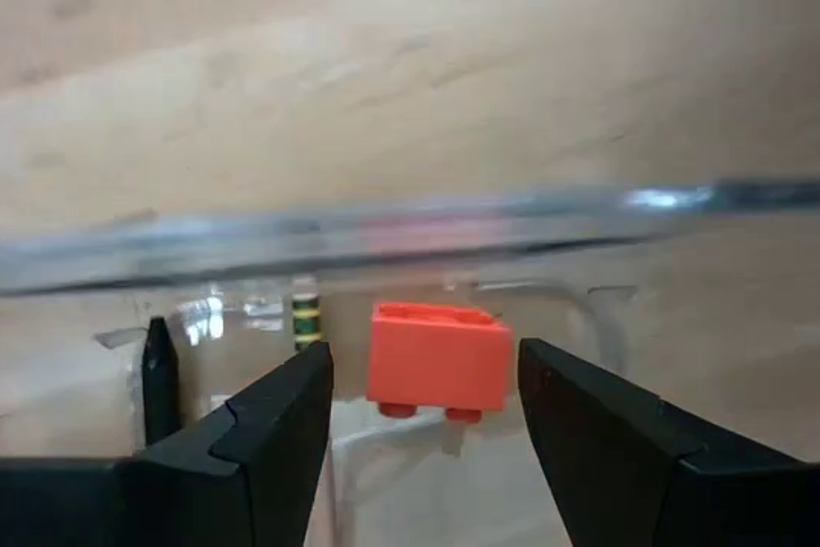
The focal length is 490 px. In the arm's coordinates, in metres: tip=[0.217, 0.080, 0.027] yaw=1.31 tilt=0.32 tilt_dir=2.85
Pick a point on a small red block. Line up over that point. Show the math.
Small red block: at (439, 357)
Where the gripper would land: (430, 363)
Offset right in the picture ≈ 0.002 m
Offset up in the picture ≈ 0.001 m
Picture right, in the arm's axes = (cos(yaw), sin(yaw)) = (cos(1.31), sin(1.31)) = (0.258, 0.966)
Picture up, in the arm's axes = (-sin(yaw), cos(yaw)) = (-0.966, 0.258)
Move = offset right × picture right + offset up × picture up = 0.002 × (0.258, 0.966) + 0.001 × (-0.966, 0.258) = (0.000, 0.002) m
New position = tip + move = (0.217, 0.080) + (0.000, 0.002) = (0.217, 0.082) m
Length of the move = √(0.000² + 0.002²) = 0.002 m
Lined up before moving (within 0.02 m)? 0.002 < 0.02, so yes
